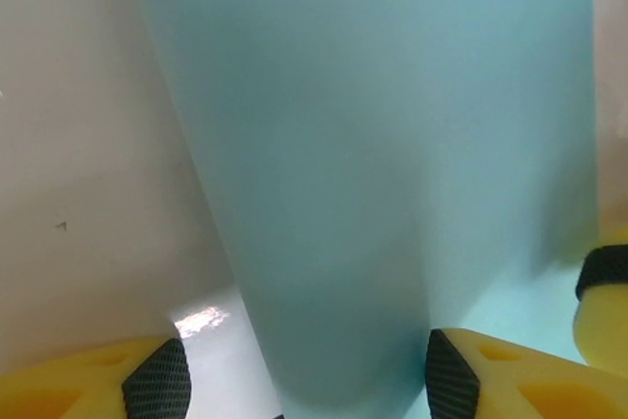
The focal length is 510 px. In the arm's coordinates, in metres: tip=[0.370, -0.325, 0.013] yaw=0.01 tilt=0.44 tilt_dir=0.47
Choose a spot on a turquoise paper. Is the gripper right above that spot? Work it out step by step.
Turquoise paper: at (370, 22)
Where the gripper would land: (297, 345)
Error right in the picture ~ 0.013 m
Error up in the picture ~ 0.059 m
Picture right, in the arm's axes = (cos(yaw), sin(yaw)) = (cos(0.01), sin(0.01)) = (1.000, 0.010)
Picture up, in the arm's axes = (-sin(yaw), cos(yaw)) = (-0.010, 1.000)
Move = error right * picture right + error up * picture up = 0.013 * (1.000, 0.010) + 0.059 * (-0.010, 1.000) = (0.012, 0.059) m
New position = tip + move = (0.370, -0.325) + (0.012, 0.059) = (0.382, -0.266) m
Distance to move = sqrt(0.012**2 + 0.059**2) = 0.060 m
Lined up (within 0.02 m)? 0.060 >= 0.02, so no
